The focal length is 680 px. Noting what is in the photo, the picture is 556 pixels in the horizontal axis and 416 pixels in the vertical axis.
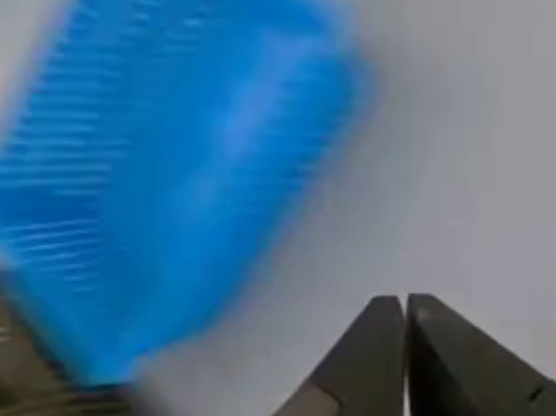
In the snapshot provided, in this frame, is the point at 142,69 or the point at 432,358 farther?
the point at 142,69

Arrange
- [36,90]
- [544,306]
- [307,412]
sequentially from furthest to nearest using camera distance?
1. [36,90]
2. [544,306]
3. [307,412]

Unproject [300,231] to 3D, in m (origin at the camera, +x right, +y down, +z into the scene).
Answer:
(0.010, 0.010, 0.285)

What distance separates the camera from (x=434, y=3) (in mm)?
256

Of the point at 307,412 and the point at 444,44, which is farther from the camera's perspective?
the point at 444,44

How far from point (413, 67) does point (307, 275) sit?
0.10 meters

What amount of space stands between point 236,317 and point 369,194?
3.29 inches

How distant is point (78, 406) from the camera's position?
1.111 ft

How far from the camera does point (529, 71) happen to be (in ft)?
0.77

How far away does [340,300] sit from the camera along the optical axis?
27.3 cm

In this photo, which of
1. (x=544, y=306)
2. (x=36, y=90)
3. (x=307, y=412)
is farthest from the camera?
(x=36, y=90)

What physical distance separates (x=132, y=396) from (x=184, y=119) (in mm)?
136

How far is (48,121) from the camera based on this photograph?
300 millimetres

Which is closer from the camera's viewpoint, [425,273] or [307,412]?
[307,412]

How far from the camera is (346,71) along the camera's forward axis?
269 millimetres

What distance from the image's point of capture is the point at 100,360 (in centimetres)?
26.5

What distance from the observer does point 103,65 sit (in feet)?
0.98

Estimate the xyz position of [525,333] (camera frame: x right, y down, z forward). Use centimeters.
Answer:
(8.7, 4.4, 23.1)

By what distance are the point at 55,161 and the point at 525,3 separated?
211mm

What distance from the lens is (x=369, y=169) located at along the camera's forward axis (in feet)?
0.88

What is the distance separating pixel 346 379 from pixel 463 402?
13 millimetres

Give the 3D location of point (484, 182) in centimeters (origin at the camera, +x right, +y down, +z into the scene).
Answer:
(7.6, -1.0, 24.2)

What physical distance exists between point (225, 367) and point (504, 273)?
132mm
